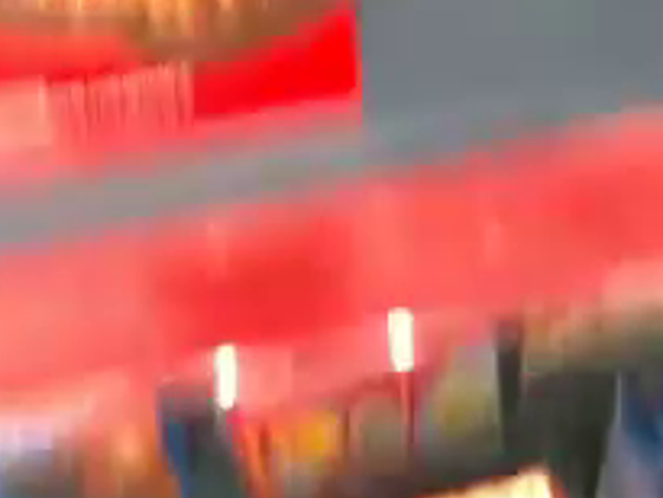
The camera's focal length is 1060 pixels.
When you look at this picture and think about how far things are from the camera, which would you say is nearer, the spot at pixel <189, 56> or the spot at pixel <289, 431>? Tell me briefly.
=> The spot at pixel <189, 56>, I think.
I'd like the distance from the camera to the spot at pixel <221, 470>. Use cm. Tell me briefly.
=> 62.3 centimeters from the camera.
Say the depth of the spot at pixel <92, 257>. Use cm. Tell me briefly.
=> 23.3 centimeters or so.
distance camera the spot at pixel <460, 389>
Use cm. Tell me briefly.
=> Somewhere near 58.0 centimeters.
Which object has the greater depth, the spot at pixel <124, 156> or the spot at pixel <363, 425>? Tell me briefly.
=> That would be the spot at pixel <363, 425>.
If you measured straight from the spot at pixel <189, 56> to the spot at pixel <92, 257> with a ruler, what would you get (cm)? Tell me briefly.
=> They're about 5.0 centimeters apart.
